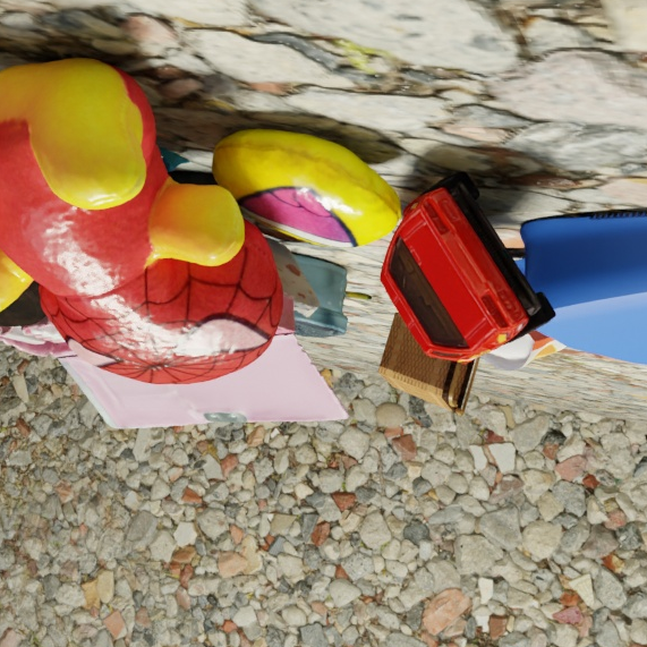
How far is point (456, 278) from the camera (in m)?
0.52
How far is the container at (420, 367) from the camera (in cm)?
81.4
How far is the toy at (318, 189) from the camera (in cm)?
50.0
